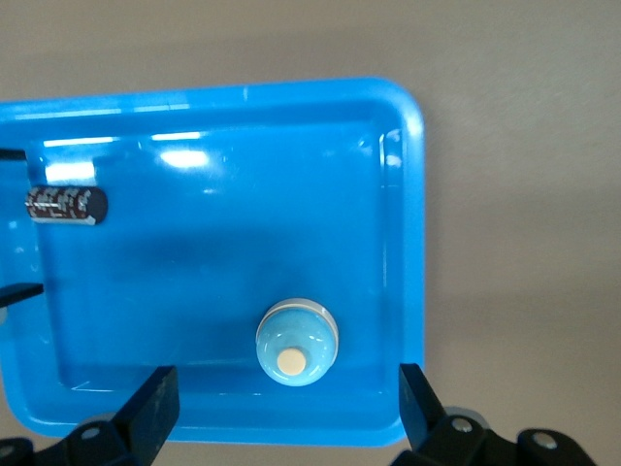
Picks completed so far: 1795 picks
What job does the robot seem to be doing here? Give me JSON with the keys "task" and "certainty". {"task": "picking up or placing small objects in a blue tray", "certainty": "moderate, since a single photo doesn't show which"}
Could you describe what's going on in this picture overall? A shiny blue plastic tray sits on a plain beige surface, seen from above. Inside it are a dark cylinder with pale printed markings and a light blue dome with a cream button on top. Black gripper parts reach in from the edges of the view.
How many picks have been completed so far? 1795 picks
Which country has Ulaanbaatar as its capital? Mongolia
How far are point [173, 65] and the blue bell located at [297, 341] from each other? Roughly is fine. Straight line: 23 cm.
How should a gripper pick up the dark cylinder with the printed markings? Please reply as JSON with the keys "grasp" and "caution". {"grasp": "close the fingers gently on opposite sides of its curved body", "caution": "it is round and may roll, so avoid squeezing hard or nudging it"}
